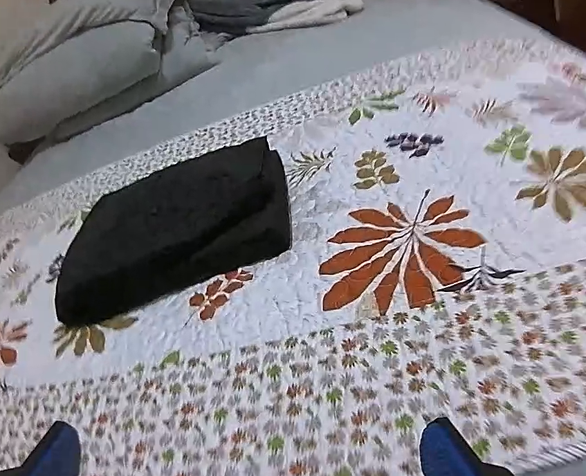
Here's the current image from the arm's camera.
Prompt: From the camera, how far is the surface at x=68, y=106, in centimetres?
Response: 121.7

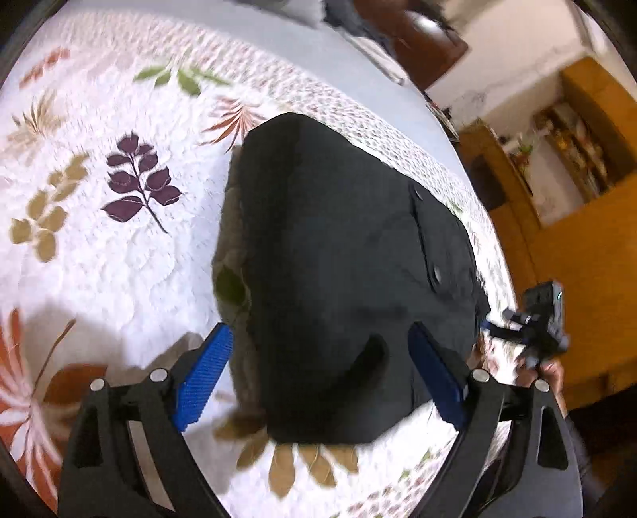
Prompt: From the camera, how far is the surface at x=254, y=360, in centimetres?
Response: 14.3

